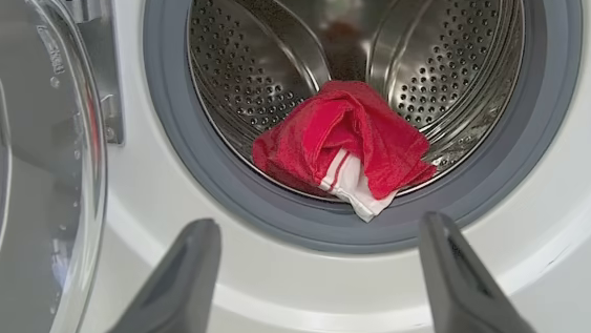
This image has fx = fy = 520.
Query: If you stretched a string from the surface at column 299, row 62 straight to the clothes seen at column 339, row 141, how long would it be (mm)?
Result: 213 mm.
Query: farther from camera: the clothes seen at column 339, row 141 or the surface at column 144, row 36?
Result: The clothes seen at column 339, row 141.
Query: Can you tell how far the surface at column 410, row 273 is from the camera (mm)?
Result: 454 mm.
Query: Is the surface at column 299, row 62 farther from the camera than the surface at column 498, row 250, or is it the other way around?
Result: The surface at column 299, row 62.
